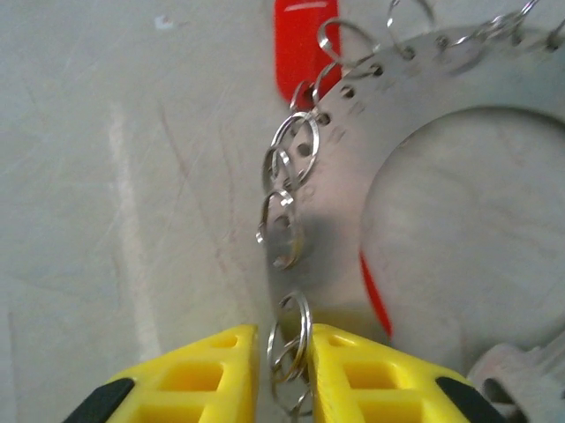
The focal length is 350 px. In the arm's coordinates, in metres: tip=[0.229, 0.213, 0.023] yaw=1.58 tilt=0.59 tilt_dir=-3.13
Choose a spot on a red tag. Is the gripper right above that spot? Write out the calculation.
Red tag: at (301, 59)
Going straight down, the gripper lands at: (283, 334)
Error right in the image ≈ 0.008 m
Error up in the image ≈ 0.089 m
Image right, in the arm's axes = (cos(yaw), sin(yaw)) = (cos(1.58), sin(1.58)) = (-0.009, 1.000)
Image up, in the arm's axes = (-sin(yaw), cos(yaw)) = (-1.000, -0.009)
Move = error right × image right + error up × image up = 0.008 × (-0.009, 1.000) + 0.089 × (-1.000, -0.009) = (-0.089, 0.007) m
Target = tip + move = (0.229, 0.213) + (-0.089, 0.007) = (0.140, 0.220) m
Length of the move = √((-0.089)² + 0.007²) = 0.089 m
Lined up (within 0.02 m)? 0.089 ≥ 0.02, so no
